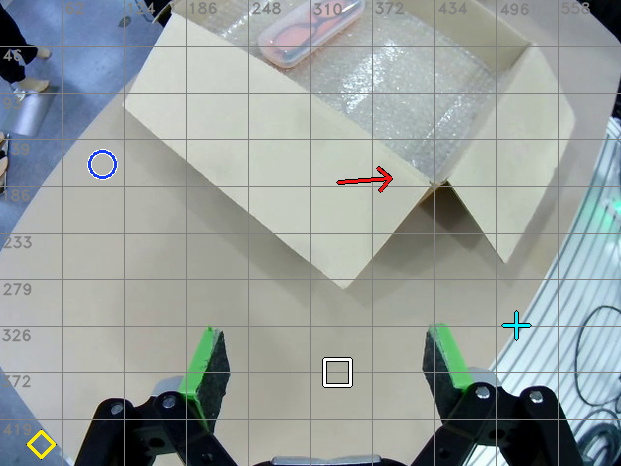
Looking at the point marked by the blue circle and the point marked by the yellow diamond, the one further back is the point marked by the yellow diamond.
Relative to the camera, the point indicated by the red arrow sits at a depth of 30.2 cm.
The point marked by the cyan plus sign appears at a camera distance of 37.0 cm.
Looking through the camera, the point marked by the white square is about 36.1 cm away.
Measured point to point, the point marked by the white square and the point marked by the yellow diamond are 148.4 cm apart.
